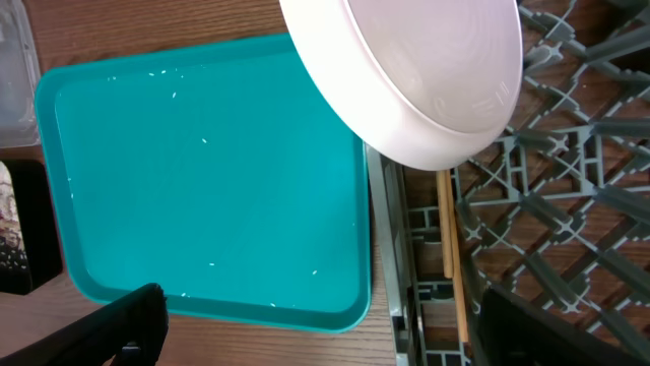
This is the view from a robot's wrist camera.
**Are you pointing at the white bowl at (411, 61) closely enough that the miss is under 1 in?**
No

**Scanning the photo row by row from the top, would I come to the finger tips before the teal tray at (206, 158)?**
No.

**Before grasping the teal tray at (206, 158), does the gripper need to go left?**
Yes

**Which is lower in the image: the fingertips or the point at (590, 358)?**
The point at (590, 358) is lower in the image.

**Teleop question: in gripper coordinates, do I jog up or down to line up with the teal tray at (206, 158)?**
For pointing at the teal tray at (206, 158), the required vertical shift in the gripper's own frame is down.

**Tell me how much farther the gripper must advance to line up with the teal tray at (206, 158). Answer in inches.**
Approximately 10.7 in.

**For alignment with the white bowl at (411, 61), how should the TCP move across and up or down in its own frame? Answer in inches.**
Go 1.6 in to the right and 2.3 in up.

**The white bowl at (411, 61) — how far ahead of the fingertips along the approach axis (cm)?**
Something like 8.7 cm.

